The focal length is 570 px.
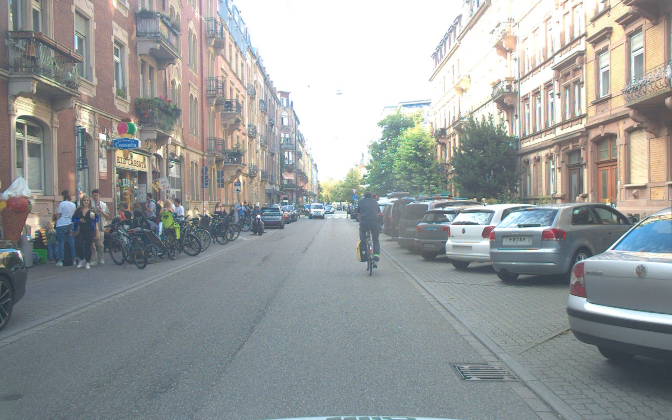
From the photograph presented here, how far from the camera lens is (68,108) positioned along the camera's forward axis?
1611cm

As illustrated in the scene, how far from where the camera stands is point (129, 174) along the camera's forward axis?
22652mm

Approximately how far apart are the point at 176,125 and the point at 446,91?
125ft

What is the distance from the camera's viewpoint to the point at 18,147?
561 inches

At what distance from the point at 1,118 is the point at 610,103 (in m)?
22.8

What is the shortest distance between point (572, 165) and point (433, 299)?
74.3 ft

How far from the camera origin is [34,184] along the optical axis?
15877 mm

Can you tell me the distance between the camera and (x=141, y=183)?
2411 centimetres

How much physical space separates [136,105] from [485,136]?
2092cm

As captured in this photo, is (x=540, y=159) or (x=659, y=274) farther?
(x=540, y=159)

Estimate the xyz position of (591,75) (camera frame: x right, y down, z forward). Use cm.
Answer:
(1164, -585, 2635)

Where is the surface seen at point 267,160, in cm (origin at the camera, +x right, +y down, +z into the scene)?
(-887, -523, 6787)

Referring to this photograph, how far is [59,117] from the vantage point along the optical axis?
1638 cm

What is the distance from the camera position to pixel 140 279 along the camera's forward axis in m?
11.6

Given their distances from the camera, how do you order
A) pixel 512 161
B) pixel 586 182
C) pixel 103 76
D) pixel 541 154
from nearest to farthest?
pixel 103 76
pixel 586 182
pixel 541 154
pixel 512 161

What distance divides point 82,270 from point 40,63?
6.31m

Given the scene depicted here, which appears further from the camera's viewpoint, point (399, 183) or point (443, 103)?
point (399, 183)

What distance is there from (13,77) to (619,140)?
72.6 feet

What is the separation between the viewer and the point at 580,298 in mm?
5060

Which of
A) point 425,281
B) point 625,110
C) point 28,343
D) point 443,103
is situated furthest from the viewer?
point 443,103

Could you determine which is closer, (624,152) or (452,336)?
(452,336)

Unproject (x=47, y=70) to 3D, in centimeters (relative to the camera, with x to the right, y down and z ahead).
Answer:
(-752, -331, 1446)

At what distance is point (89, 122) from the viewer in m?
18.4
